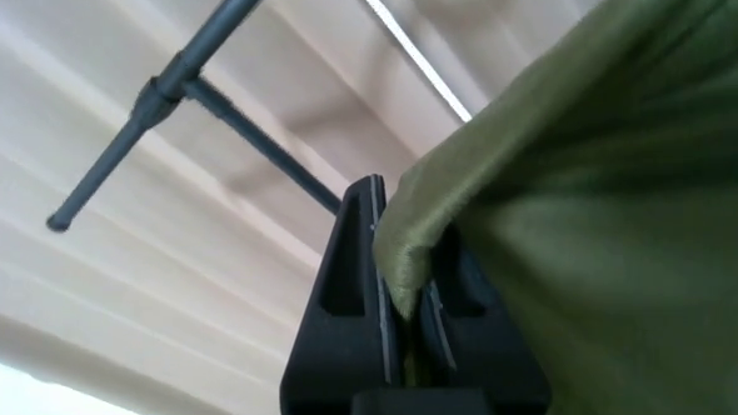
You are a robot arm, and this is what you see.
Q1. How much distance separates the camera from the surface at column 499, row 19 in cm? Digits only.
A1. 58.9

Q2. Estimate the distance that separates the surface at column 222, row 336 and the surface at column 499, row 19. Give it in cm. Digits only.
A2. 95.2

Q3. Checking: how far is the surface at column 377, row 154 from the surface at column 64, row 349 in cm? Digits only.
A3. 97.2

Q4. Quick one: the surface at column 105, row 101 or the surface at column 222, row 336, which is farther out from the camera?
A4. surface at column 222, row 336

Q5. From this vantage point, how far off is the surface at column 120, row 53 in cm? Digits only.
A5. 57.4

